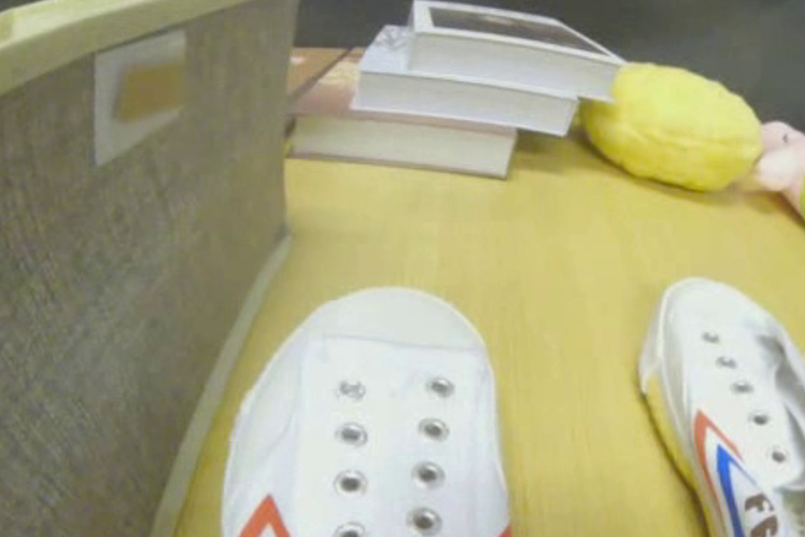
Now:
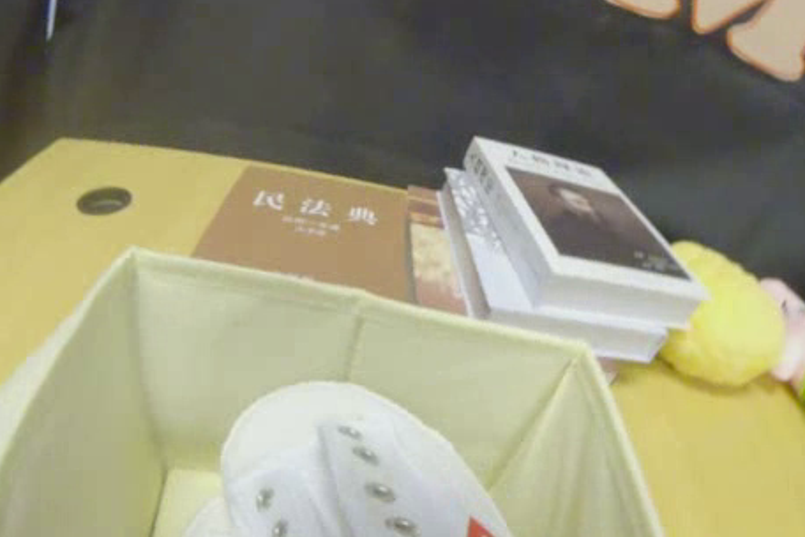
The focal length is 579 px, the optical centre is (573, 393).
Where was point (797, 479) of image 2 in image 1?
[787, 285]
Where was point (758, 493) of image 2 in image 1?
hidden
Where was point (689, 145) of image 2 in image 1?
[673, 13]
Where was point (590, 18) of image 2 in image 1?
out of view
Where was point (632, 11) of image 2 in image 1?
out of view
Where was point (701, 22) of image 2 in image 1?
out of view
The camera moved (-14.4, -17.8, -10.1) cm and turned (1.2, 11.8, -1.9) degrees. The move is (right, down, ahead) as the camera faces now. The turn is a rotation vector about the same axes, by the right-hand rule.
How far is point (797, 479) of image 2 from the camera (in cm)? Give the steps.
In image 1: (787, 285)
Lens distortion: too large to triangulate
Depth by eye ≈ 53.7 cm
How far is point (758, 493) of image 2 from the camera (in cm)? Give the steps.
In image 1: hidden, so can't triangulate
Depth by eye ≈ 49.3 cm
